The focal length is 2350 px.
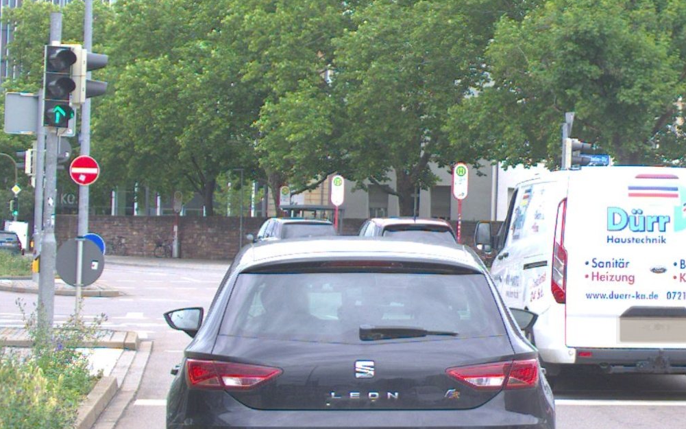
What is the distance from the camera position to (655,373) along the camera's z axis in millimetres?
19286

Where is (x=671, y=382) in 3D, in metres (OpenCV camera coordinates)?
(2.71, 1.37, 19.21)

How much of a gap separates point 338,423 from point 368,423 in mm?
259

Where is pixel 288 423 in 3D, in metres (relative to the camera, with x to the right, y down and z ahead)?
(-0.22, 0.84, 9.48)

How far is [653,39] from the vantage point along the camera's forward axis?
72.2m

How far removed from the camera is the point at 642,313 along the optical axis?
63.2ft

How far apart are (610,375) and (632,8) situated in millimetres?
52857

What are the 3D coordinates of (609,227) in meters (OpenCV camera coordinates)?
(2.20, 0.10, 19.32)

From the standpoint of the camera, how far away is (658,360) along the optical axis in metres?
19.2

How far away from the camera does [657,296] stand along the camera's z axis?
19223mm

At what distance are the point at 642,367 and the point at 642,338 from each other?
0.81 feet

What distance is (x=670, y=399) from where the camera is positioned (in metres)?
20.7

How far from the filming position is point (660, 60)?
2830 inches

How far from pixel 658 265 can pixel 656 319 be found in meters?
0.45

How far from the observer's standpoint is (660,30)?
72.0m

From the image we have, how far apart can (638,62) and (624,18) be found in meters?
2.21

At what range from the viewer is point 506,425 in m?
9.50
